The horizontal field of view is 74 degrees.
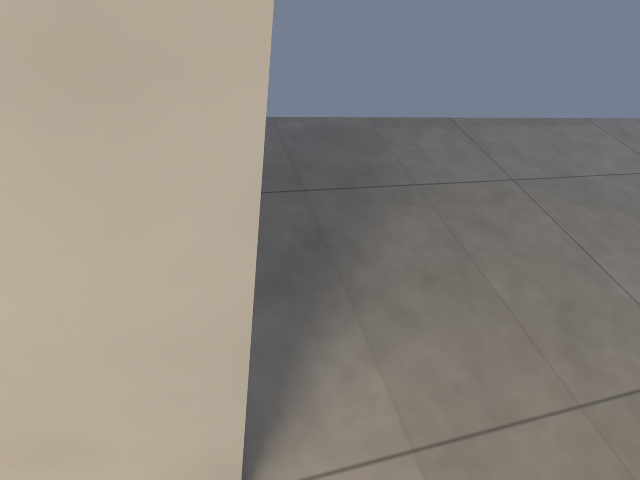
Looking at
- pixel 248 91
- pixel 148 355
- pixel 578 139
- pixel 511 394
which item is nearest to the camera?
pixel 248 91

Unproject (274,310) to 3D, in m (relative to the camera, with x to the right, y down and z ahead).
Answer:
(-0.129, 0.200, 1.207)

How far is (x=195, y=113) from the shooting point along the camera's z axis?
10.57 inches

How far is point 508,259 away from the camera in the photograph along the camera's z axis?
60.23 inches

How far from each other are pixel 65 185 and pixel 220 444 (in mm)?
470

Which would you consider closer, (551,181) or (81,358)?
(81,358)

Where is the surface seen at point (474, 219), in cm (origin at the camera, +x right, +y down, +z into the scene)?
(61.1, -8.1, 168.2)

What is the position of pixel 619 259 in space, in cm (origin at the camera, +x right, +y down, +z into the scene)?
(114.7, 7.5, 162.9)

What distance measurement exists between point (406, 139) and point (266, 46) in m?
1.940

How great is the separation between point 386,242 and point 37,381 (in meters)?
1.212

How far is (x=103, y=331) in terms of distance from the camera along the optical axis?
1.251 feet

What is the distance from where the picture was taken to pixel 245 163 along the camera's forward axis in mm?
304

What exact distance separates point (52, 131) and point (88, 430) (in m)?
0.383

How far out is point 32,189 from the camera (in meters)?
0.272

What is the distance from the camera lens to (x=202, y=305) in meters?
0.395

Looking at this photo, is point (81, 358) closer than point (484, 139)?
Yes

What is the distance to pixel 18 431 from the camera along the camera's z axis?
45.0 cm

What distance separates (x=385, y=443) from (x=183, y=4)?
980 millimetres

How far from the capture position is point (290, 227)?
4.863 ft

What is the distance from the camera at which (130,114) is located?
25.8 cm

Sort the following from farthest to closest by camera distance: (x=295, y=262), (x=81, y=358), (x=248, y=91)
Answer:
(x=295, y=262) → (x=81, y=358) → (x=248, y=91)

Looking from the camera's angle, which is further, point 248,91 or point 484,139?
point 484,139

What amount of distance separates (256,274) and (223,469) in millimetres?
673
